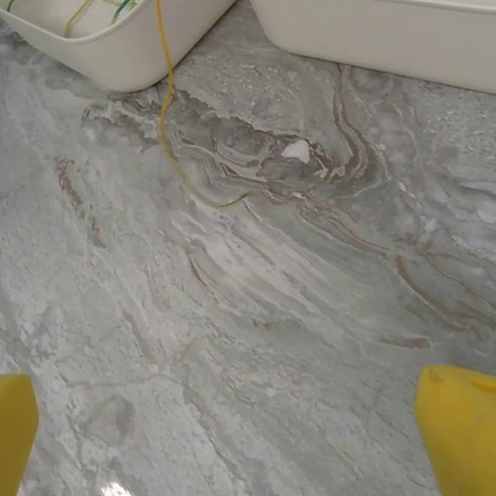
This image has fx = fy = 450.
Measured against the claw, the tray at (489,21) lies right.
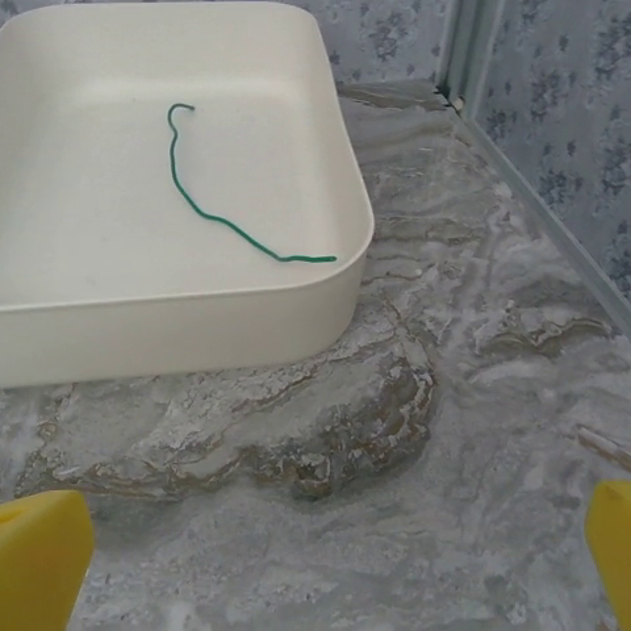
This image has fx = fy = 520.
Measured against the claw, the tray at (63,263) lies left.
